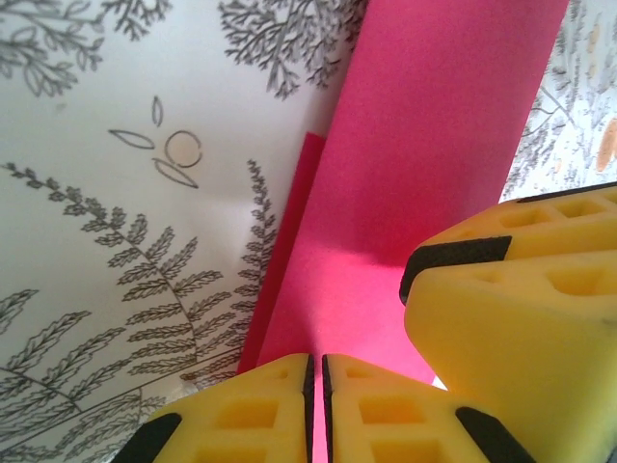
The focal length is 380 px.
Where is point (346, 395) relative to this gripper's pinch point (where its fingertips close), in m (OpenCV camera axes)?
(0.005, -0.005, -0.026)

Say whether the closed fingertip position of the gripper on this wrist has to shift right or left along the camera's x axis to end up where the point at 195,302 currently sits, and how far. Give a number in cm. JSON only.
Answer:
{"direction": "left", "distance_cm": 2.9}

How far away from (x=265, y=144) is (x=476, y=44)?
77 mm

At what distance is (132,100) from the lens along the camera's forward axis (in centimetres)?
6.6

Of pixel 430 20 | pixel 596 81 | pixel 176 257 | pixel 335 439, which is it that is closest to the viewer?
pixel 335 439

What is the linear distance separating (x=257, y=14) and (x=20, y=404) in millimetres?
88

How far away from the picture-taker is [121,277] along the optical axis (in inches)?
2.90

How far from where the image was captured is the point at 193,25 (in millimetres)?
69

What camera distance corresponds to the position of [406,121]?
108 millimetres

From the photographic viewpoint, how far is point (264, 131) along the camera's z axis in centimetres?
8.5

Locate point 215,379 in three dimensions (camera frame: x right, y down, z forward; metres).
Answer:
(-0.025, 0.038, 0.096)

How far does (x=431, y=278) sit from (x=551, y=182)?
19.1cm

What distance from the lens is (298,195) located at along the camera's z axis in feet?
0.318

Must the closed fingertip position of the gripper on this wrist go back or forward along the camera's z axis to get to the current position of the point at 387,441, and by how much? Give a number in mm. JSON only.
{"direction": "back", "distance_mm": 37}

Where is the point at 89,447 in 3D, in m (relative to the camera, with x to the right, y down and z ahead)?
(-0.047, 0.045, 0.079)

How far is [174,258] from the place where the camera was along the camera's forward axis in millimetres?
80

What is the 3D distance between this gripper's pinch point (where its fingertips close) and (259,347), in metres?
0.018

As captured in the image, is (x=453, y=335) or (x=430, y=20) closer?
(x=453, y=335)

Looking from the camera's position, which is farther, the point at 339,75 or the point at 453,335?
the point at 339,75

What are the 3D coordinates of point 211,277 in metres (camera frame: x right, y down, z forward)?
(-0.023, 0.010, 0.087)

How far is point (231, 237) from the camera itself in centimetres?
8.7

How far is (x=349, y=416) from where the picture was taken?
0.203 feet

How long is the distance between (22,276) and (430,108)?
10.7cm

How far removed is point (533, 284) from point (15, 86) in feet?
0.284

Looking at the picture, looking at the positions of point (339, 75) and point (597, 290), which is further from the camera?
point (339, 75)

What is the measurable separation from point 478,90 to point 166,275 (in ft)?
0.354

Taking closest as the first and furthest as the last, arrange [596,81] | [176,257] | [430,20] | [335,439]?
[335,439] → [176,257] → [430,20] → [596,81]
